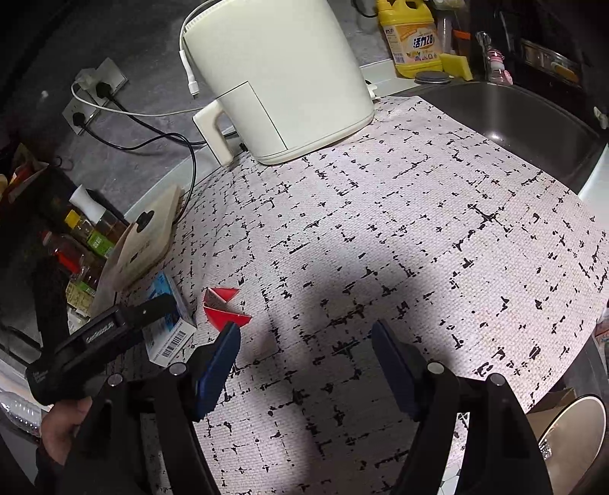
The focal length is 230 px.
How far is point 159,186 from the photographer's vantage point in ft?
1.500

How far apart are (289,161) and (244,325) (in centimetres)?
23.6

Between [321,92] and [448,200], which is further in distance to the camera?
[321,92]

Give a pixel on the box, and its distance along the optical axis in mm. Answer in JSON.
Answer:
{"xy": [168, 324], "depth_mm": 198}

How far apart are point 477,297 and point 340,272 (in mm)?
107

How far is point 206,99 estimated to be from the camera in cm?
37.0

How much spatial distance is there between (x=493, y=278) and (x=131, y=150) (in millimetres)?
639

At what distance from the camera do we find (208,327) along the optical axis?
0.683 feet

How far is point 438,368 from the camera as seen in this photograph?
6.6cm

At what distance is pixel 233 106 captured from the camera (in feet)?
0.801

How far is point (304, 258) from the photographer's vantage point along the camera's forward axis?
0.681ft

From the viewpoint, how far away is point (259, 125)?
26.2 centimetres

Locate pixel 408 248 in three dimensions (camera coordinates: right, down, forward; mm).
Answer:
(81, -10, 169)

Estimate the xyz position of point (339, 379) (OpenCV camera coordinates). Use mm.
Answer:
(23, 77, 138)

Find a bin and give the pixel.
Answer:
(571, 438)

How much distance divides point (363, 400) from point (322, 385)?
0.096ft

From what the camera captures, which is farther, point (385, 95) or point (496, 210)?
point (385, 95)

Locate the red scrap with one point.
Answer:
(223, 308)

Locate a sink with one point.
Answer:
(522, 126)

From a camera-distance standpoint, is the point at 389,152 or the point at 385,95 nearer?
the point at 389,152

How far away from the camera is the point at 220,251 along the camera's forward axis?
10.48 inches
